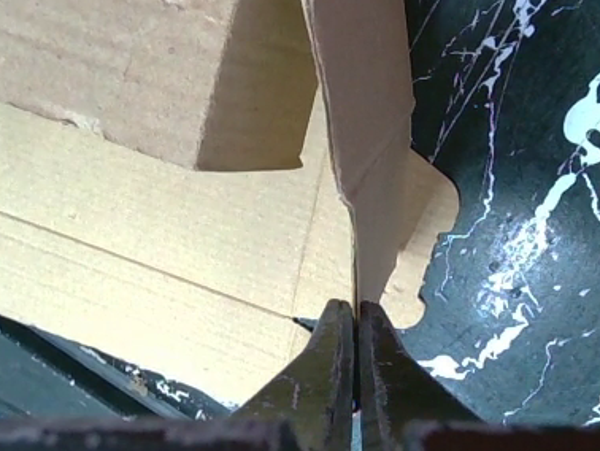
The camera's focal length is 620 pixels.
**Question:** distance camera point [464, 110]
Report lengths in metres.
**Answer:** approx. 0.185 m

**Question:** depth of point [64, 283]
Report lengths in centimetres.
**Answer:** approx. 27.2 cm

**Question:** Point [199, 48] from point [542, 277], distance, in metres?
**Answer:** approx. 0.134 m

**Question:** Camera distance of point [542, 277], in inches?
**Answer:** approx. 7.5 in

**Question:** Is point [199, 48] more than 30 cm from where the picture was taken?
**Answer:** no

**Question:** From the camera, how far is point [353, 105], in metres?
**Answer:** approx. 0.124 m

